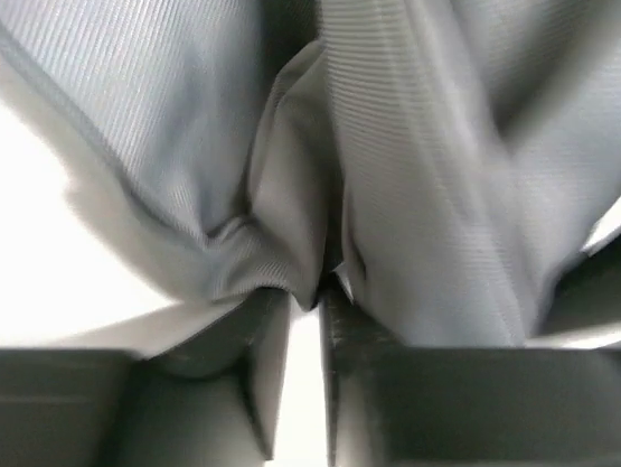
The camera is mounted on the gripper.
- Depth reading at the clothing at x=417, y=125? (in mm)
- about 90 millimeters
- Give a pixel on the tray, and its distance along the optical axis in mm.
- not in frame
